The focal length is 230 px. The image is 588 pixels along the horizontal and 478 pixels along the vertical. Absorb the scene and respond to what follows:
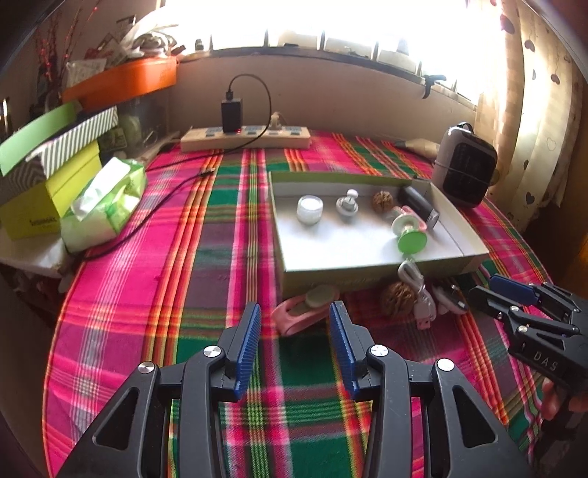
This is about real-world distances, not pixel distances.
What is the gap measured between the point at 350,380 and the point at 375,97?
24.48 inches

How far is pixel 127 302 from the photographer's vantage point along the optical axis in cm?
15.5

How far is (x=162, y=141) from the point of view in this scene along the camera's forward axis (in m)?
0.425

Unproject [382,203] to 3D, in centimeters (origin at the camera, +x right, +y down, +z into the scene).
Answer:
(10.6, -5.6, 25.3)

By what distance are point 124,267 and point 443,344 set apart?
30.6cm

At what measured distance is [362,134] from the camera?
1.756ft

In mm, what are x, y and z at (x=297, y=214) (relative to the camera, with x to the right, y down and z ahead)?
(4, -38, 245)

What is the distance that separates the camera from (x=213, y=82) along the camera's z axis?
41.7 cm

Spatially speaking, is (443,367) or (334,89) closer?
(443,367)

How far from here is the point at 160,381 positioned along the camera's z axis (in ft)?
0.200

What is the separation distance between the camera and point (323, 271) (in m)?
0.155

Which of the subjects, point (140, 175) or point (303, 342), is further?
point (140, 175)

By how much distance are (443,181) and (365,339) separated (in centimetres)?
33.9

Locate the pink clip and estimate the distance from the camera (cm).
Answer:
(303, 311), 15.0 cm

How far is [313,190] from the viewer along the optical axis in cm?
27.1

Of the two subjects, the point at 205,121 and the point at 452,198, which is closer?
the point at 452,198

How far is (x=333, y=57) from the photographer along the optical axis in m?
0.396

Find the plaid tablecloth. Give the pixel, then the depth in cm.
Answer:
(206, 257), 19.9 cm

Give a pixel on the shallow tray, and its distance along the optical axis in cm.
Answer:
(368, 274), 16.7 cm

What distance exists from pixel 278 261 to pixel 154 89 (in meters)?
0.442
